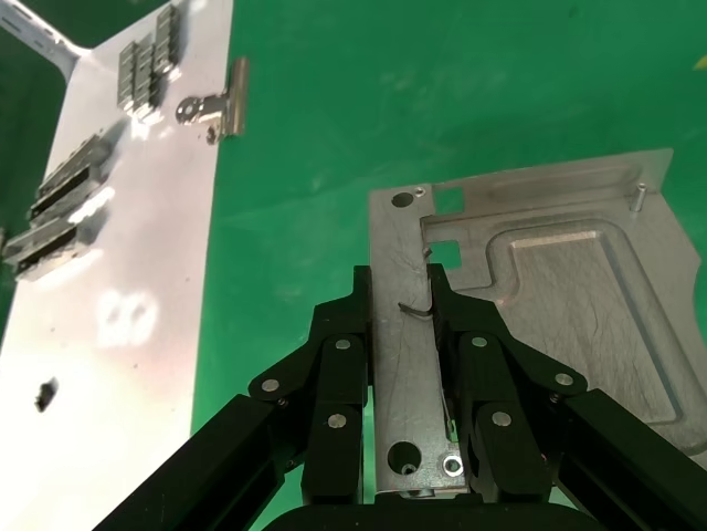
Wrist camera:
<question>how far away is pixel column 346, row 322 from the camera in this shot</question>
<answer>~0.130 m</answer>
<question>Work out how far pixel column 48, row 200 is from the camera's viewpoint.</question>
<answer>~0.529 m</answer>
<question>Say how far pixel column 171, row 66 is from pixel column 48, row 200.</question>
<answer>~0.201 m</answer>
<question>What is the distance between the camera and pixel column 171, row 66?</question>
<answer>~0.502 m</answer>
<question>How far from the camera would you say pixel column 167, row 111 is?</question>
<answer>~0.485 m</answer>
